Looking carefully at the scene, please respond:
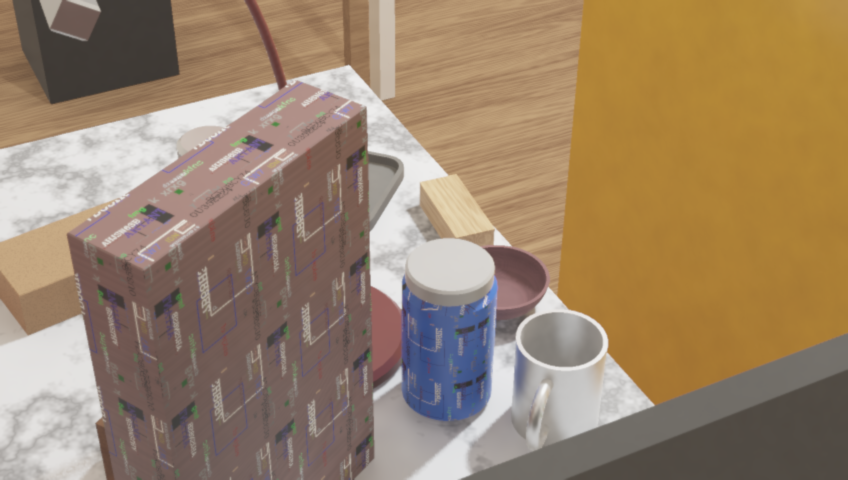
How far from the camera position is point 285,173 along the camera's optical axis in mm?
775

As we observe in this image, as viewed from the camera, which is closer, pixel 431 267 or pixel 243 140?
pixel 243 140

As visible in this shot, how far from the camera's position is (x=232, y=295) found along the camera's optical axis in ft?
2.54

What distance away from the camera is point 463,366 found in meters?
1.01

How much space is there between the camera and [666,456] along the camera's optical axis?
59.1cm

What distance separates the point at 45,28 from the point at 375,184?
1.84 m

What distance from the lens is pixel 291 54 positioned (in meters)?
3.22

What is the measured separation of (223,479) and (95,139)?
62.2cm

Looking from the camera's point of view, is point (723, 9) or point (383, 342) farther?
point (723, 9)

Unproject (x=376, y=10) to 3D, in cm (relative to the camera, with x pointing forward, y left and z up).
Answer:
(292.5, 10.4, 50.5)

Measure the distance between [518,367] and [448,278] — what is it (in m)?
0.09

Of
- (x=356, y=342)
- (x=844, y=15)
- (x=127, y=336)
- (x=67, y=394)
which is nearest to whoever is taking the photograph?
(x=127, y=336)

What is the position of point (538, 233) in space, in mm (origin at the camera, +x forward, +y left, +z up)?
(2662, -229, 13)

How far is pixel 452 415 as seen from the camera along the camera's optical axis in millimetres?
1039

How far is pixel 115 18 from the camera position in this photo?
298.1 centimetres

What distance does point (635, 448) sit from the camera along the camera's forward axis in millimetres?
579

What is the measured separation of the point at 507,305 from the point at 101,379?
0.46 metres

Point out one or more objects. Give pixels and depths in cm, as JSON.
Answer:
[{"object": "jar", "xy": [448, 329], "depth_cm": 98.4}, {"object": "block", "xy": [454, 211], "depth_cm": 122.7}]
